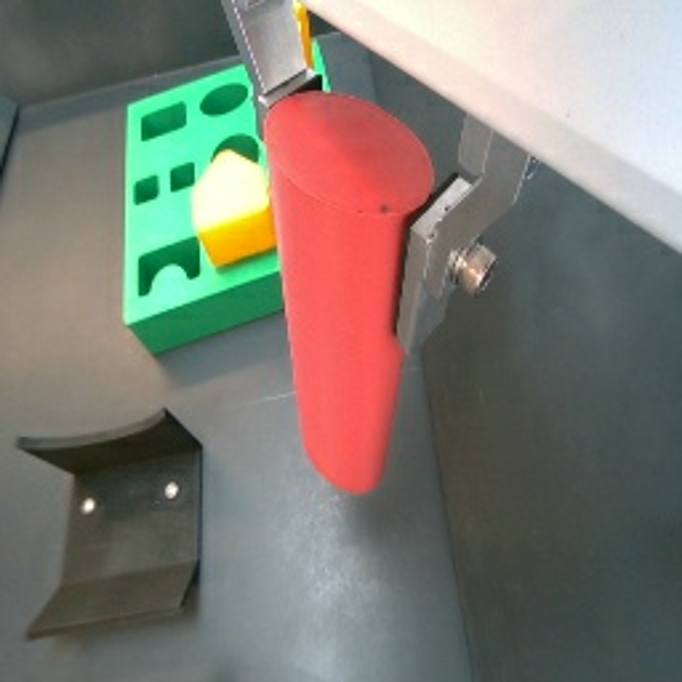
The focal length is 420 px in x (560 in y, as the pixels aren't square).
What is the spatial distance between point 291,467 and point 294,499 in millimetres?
21

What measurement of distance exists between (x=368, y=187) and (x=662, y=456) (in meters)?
0.212

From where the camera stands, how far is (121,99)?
563 millimetres

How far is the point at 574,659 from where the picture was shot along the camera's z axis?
0.787 ft

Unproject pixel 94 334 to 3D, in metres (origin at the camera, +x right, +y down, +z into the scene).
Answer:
(-0.252, -0.005, 0.436)

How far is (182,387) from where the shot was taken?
1.318 feet

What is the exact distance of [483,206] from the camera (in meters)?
0.100

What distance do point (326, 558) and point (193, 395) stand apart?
171mm

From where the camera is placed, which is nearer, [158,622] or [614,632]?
[614,632]

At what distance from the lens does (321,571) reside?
0.332m

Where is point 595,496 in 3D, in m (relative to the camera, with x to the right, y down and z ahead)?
(0.155, 0.069, 0.243)

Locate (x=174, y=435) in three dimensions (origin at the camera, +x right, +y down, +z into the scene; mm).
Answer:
(-129, 58, 337)

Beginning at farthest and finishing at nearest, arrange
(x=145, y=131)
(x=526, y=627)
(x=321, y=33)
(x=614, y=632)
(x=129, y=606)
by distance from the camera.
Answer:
1. (x=321, y=33)
2. (x=145, y=131)
3. (x=129, y=606)
4. (x=526, y=627)
5. (x=614, y=632)

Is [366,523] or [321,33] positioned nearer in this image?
[366,523]

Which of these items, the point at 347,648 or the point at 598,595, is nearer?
the point at 598,595

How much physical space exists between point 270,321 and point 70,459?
195 mm

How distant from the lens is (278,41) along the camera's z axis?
12.9 cm

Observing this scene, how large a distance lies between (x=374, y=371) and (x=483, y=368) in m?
0.197

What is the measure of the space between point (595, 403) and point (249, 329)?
297 millimetres

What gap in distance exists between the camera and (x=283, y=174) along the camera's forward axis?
0.115 m

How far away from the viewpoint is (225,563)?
342 millimetres

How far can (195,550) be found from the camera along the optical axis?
341 millimetres

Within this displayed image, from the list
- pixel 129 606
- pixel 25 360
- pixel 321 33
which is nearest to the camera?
pixel 129 606
